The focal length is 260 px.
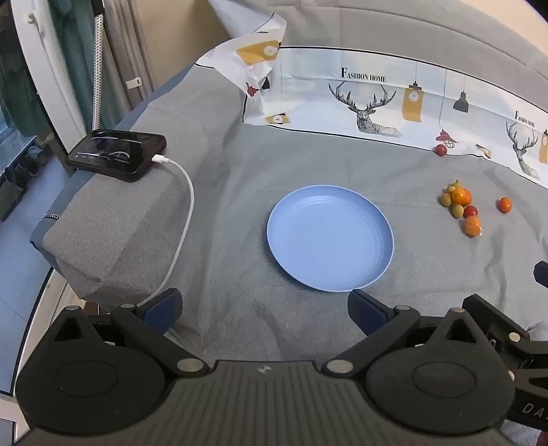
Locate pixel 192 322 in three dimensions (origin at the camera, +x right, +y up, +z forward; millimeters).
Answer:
(-94, -117, 298)

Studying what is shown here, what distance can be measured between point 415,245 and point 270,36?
56.4cm

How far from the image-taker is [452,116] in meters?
0.55

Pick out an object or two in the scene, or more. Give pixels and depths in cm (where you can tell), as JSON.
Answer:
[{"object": "empty blue plate", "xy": [331, 237], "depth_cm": 38.7}, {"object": "red fruit", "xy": [441, 150], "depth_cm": 50.5}, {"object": "black phone", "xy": [116, 154], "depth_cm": 27.3}, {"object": "lone orange", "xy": [504, 205]}, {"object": "white charging cable", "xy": [187, 222]}, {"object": "deer-print sheet", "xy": [377, 103], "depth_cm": 60.5}]

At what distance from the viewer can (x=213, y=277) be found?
35.7 cm

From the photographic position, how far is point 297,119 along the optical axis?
1.960 feet

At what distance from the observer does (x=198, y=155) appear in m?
0.34

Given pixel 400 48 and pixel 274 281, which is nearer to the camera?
pixel 274 281

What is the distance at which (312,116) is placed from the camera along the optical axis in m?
0.61

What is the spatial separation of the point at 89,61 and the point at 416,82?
0.96 metres

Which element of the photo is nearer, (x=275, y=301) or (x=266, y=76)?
(x=275, y=301)

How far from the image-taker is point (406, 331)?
2.91 inches

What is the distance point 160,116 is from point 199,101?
0.280ft

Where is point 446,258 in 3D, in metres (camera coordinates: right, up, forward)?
(0.305, -0.049, 0.355)

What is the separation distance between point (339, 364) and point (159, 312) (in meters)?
0.08

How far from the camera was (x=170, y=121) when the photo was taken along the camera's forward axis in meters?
0.34

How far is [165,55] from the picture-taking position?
767mm

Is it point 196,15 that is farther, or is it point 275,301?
point 196,15
